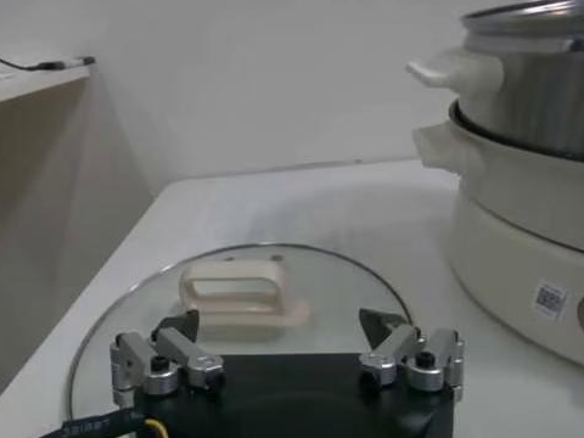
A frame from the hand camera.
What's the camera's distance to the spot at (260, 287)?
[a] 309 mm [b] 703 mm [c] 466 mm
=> [a] 309 mm
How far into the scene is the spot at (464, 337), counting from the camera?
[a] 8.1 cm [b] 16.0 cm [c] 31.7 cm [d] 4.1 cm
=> [c] 31.7 cm
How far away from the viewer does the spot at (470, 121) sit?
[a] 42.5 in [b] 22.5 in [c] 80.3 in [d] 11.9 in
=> [d] 11.9 in
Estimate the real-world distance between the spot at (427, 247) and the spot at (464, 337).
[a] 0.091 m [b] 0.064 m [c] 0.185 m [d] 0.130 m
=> [d] 0.130 m
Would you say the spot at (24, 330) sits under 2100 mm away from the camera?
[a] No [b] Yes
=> [b] Yes
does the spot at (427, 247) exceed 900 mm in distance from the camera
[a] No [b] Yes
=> [a] No
